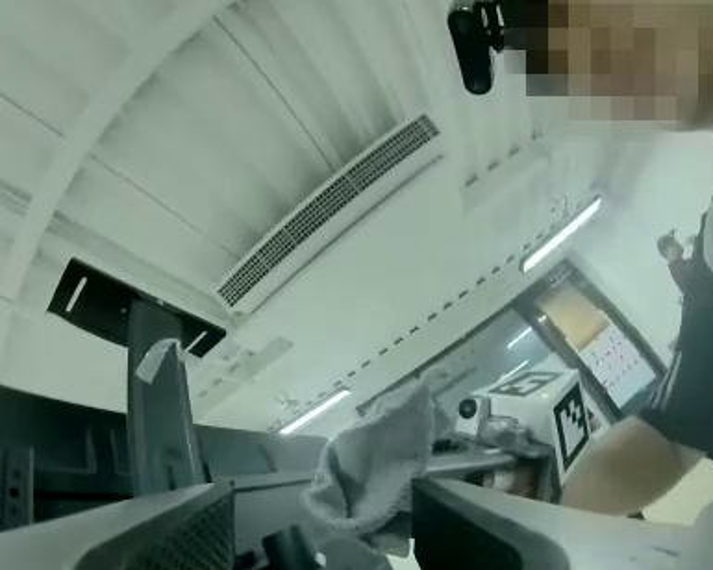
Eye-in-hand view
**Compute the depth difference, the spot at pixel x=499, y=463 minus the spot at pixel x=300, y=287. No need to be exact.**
About -5 feet

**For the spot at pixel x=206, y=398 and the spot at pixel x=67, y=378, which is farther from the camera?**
The spot at pixel x=206, y=398

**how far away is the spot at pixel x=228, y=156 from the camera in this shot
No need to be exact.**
About 4 feet

